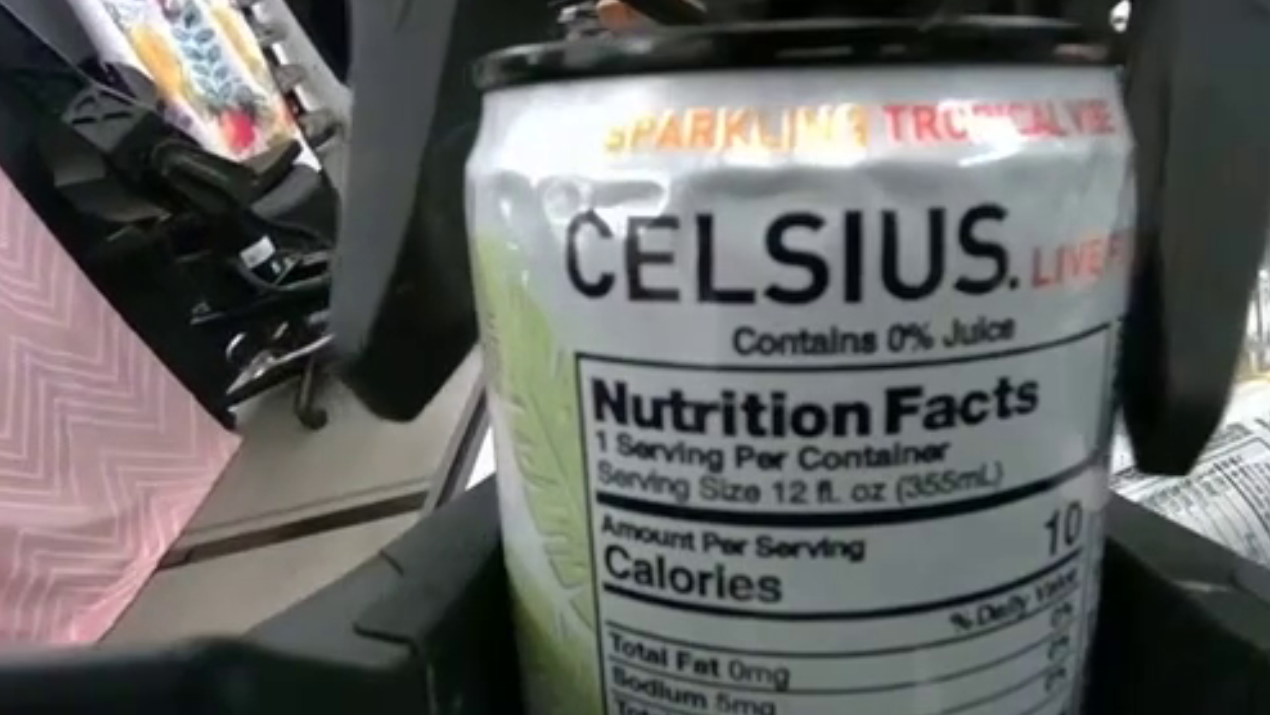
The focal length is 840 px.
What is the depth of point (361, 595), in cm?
6.7
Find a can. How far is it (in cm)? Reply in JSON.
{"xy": [800, 212], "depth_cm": 5.4}
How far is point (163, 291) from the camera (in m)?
2.147
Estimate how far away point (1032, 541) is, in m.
0.064
